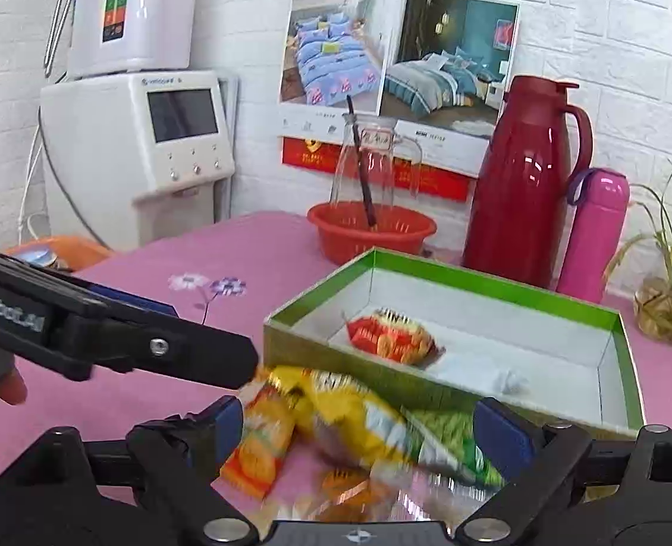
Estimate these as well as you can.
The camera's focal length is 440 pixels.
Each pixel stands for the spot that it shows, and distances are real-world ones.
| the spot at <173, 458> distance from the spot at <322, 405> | 163 mm. |
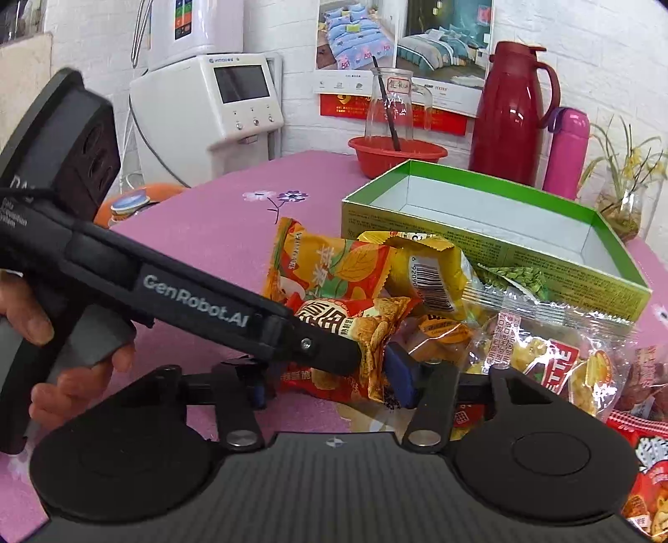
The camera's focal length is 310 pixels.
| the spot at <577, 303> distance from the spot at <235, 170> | 743 mm. |
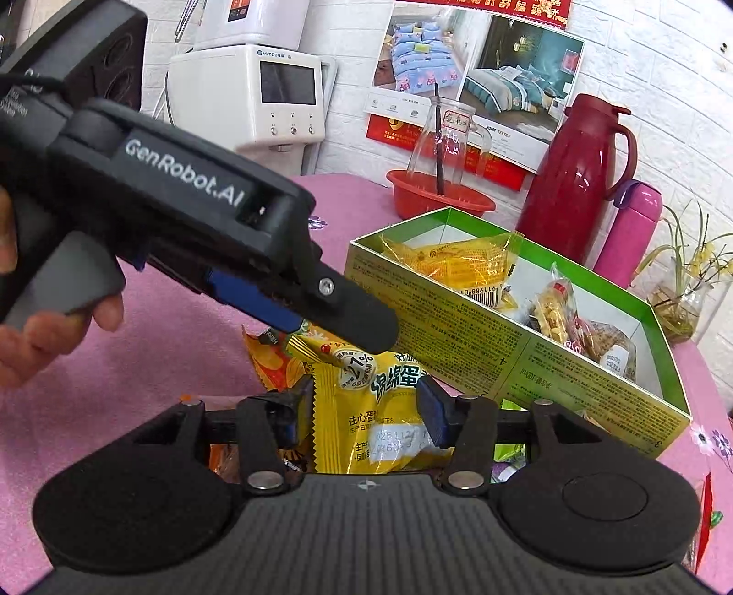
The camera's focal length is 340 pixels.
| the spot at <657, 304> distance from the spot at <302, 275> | 555 mm. |
